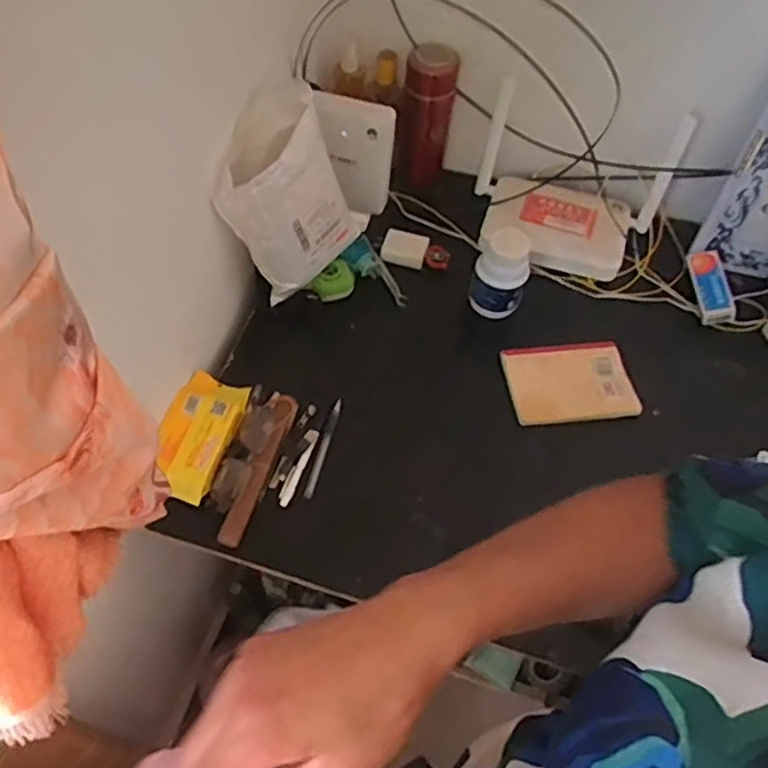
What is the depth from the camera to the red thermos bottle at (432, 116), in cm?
94.3
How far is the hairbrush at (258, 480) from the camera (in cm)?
74.8
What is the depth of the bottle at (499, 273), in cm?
84.6
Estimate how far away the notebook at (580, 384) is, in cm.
82.6
